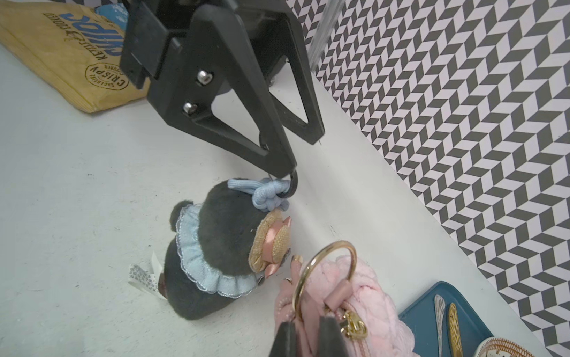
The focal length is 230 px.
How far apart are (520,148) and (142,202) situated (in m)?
0.56

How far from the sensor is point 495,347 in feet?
0.90

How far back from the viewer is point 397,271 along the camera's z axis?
0.35 meters

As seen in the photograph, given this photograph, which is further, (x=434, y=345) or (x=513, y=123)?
(x=513, y=123)

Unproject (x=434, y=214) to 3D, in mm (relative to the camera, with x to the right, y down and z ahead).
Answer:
(323, 73, 503)

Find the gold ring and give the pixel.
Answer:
(308, 269)

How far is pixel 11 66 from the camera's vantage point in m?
0.29

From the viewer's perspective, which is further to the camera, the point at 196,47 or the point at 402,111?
the point at 402,111

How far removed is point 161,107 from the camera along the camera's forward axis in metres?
0.13

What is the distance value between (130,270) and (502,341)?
42.6 cm

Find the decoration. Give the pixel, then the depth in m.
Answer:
(217,237), 0.156 m

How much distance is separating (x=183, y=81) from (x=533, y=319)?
2.013 feet

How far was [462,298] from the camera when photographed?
13.88 inches

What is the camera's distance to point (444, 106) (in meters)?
0.47

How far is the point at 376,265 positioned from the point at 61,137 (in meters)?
0.41

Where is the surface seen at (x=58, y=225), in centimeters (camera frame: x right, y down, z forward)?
(-19.5, 3.8, 19.8)

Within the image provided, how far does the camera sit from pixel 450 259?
431 millimetres

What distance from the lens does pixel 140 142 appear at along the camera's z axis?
0.29 metres

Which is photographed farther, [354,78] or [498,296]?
[354,78]

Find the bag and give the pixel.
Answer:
(380, 324)
